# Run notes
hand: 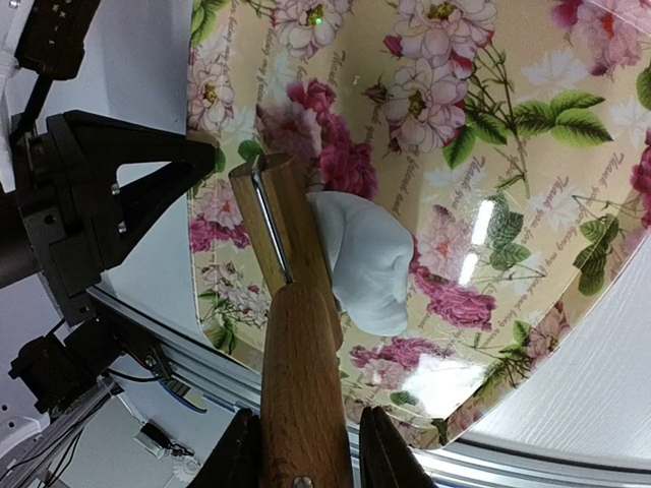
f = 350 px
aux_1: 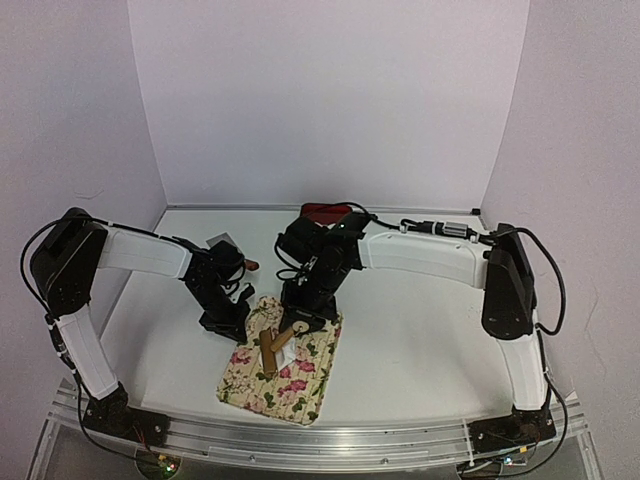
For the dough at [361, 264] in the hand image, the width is 4 cm.
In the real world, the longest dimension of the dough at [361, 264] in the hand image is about 7 cm.
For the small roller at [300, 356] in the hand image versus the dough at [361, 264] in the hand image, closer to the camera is the small roller.
